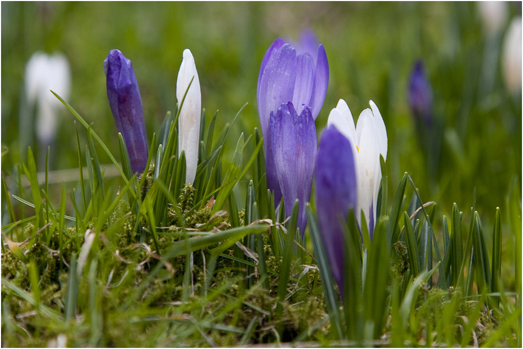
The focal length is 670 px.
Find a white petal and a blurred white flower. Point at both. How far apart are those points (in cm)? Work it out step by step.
White petal: pixel (189, 113), depth ≈ 20.7 cm
Blurred white flower: pixel (364, 154), depth ≈ 19.1 cm
Difference in the image plane ≈ 5.3 cm
Depth difference = 20.7 - 19.1 = 1.6 cm
Distance = sqrt(difference in the image plane^2 + depth difference^2) = sqrt(5.3^2 + 1.6^2) = 5.5 cm
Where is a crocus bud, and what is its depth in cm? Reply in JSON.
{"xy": [290, 87], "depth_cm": 20.2}
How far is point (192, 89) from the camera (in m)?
0.205
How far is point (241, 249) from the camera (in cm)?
20.2
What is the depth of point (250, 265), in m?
0.203
